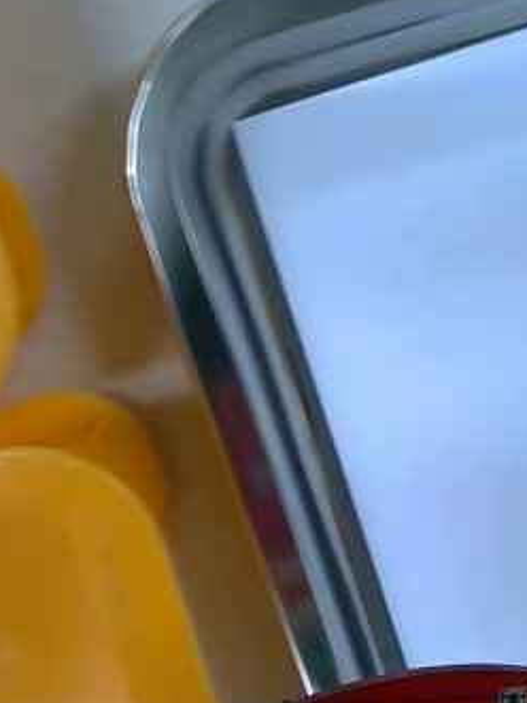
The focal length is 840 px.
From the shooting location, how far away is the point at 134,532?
0.523 ft

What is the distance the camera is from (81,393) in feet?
0.730

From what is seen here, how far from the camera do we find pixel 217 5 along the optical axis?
17.6 centimetres

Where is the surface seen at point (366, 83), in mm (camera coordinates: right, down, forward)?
(26, -66, 208)

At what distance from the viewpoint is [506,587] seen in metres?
0.239

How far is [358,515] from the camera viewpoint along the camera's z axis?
0.755ft

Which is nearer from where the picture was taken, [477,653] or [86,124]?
[86,124]

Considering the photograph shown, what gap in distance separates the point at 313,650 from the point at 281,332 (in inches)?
3.25

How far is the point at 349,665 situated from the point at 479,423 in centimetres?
7.5

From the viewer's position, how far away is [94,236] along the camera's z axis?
0.215 m

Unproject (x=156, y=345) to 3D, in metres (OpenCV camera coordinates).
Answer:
(-0.028, -0.001, 0.221)

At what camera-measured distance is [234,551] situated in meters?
0.234

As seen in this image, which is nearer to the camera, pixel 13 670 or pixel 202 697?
pixel 202 697

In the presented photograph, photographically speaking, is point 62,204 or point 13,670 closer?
point 62,204

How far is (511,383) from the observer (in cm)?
22.6

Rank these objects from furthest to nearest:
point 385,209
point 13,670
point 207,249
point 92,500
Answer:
point 13,670, point 385,209, point 207,249, point 92,500

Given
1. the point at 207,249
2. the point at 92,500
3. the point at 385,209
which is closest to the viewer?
the point at 92,500

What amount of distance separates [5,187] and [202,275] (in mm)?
58

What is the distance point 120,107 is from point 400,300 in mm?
85

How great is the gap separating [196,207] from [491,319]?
86 mm

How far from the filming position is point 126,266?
217 mm

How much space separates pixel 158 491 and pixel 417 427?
72 millimetres

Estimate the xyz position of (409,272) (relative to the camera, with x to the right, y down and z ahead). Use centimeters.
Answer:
(3.8, -2.0, 21.8)
